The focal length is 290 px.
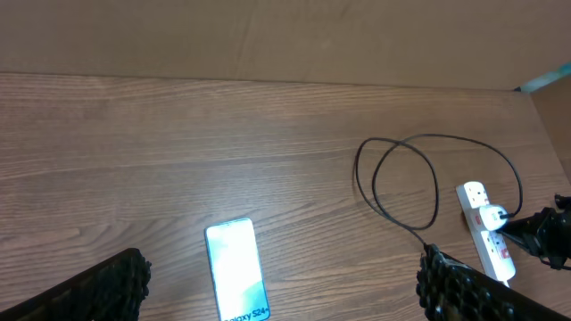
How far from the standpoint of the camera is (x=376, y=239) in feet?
1.821

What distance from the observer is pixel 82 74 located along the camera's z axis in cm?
48.3

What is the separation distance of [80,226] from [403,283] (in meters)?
0.551

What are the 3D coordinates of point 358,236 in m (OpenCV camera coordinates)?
(0.135, 0.142, 0.545)

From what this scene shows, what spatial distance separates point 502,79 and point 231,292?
2.796ft

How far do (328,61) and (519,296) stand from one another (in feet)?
1.816

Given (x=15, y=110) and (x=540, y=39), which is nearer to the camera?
(x=15, y=110)

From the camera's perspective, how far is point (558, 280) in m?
0.663

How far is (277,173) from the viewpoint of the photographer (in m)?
0.535

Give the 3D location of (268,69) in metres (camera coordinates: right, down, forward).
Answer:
(-0.035, -0.178, 0.560)

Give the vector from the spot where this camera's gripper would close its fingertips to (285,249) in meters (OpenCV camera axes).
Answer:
(0.000, 0.117, 0.400)

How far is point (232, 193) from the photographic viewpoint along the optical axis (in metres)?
0.498

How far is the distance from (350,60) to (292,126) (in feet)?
0.576

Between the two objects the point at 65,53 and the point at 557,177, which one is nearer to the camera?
the point at 65,53

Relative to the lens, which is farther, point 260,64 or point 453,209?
point 453,209

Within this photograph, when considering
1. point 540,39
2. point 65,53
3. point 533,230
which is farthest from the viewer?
point 540,39

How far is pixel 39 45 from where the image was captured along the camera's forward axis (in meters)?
0.416

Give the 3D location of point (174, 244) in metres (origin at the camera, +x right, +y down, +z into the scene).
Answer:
(-0.172, 0.129, 0.445)

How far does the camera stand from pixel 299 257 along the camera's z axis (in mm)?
498

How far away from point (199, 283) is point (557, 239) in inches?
24.27

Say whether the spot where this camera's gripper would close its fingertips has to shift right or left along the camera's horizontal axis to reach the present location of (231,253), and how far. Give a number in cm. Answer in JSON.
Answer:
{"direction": "left", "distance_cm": 8.6}

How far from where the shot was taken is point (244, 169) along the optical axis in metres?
0.518

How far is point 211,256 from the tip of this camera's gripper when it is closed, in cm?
38.8

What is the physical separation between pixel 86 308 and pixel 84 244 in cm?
42.5

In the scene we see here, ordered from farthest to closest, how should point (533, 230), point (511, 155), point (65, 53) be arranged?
point (511, 155) > point (533, 230) > point (65, 53)

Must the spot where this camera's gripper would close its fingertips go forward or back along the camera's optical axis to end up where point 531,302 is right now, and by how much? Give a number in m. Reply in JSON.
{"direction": "back", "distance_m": 0.034}

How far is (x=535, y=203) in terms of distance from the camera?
2.384ft
